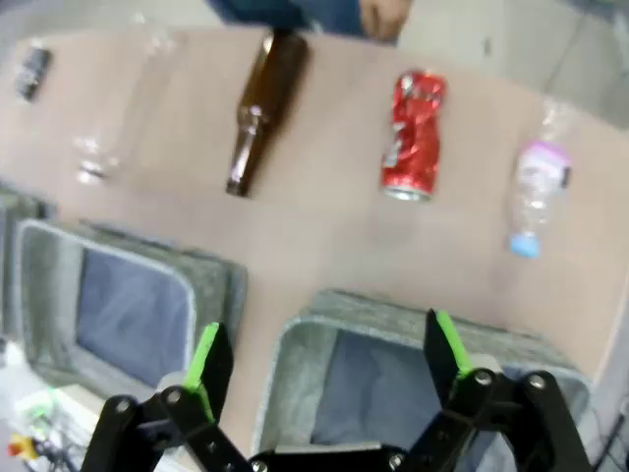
what is distance of the brown bottle near column 260, row 108 to the camera
Tell me briefly.
Depth: 14.0 inches.

What distance separates point column 538, row 84 from the camera? Tell me briefly.
Roughly 40.3 inches.

Find the depth of the red can near column 413, row 133. Answer in a sentence.
It's 12.8 inches away.

How far would I have to move to get from the brown bottle near column 260, row 108 to the red can near column 413, row 133 in a straight line? Tell me briefly.
About 6.2 inches.

How much distance separates the camera from point column 306, row 181? Tell me briefly.
Depth: 15.4 inches.

I need the actual distance from point column 506, row 313 to point column 282, row 273, not the on-screen one. Tell me briefly.
Straight line: 9.8 inches.

